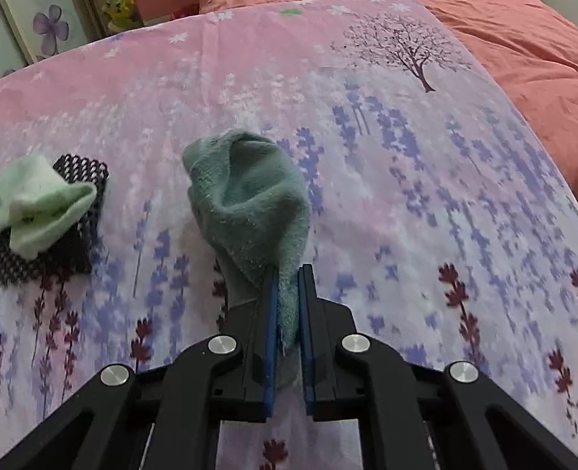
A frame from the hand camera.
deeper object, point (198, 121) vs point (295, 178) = point (198, 121)
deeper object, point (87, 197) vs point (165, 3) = point (165, 3)
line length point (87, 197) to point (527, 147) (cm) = 22.9
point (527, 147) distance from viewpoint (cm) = 16.5
